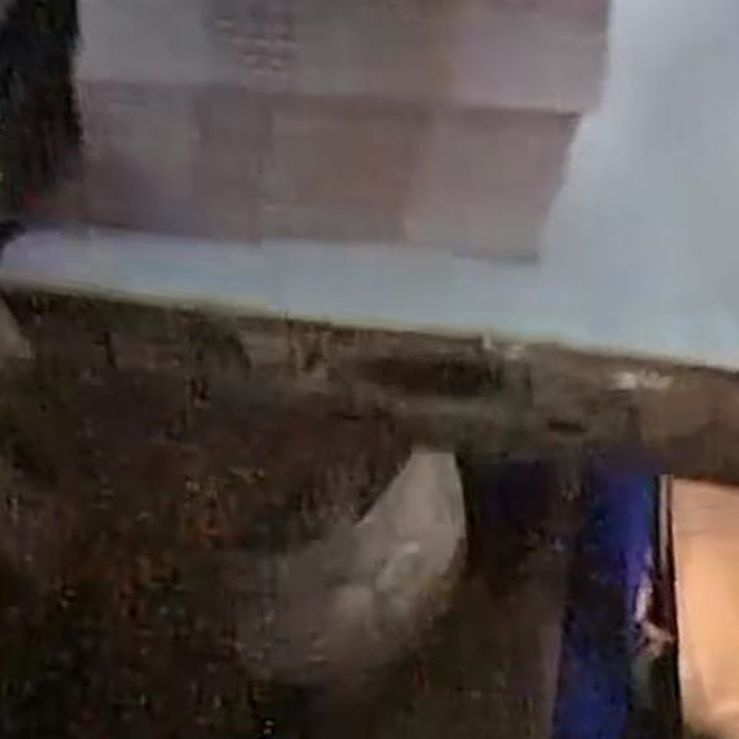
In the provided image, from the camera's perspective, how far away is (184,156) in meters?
0.483

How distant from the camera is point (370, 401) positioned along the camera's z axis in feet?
1.671

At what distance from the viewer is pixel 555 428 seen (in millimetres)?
502

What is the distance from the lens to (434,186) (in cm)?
47.2

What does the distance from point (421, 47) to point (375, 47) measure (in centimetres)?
1.5

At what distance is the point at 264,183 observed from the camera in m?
0.491

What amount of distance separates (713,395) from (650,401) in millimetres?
23

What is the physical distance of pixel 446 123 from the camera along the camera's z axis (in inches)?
17.92

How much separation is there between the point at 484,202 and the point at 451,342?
52mm

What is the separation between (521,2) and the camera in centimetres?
43.5

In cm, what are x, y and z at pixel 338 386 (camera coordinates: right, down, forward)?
(-1.1, 0.7, 50.3)

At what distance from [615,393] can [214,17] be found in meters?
0.193

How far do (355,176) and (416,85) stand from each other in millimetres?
50

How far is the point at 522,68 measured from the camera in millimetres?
444

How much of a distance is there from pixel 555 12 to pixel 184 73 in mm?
127

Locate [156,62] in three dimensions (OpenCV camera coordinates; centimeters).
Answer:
(-7.1, -10.3, 45.0)

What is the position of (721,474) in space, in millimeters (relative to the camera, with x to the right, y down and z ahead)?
(138, 41, 505)

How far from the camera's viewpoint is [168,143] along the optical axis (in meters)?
0.479
